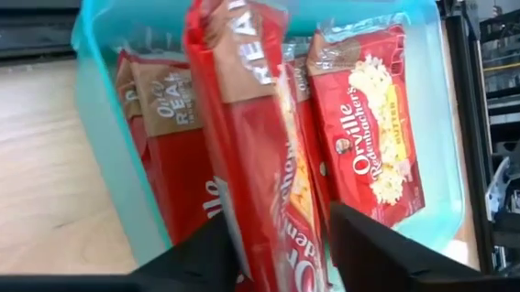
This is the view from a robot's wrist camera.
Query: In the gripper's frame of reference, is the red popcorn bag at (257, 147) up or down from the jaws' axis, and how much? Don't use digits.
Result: up three centimetres
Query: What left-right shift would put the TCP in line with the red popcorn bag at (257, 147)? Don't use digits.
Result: left one centimetre
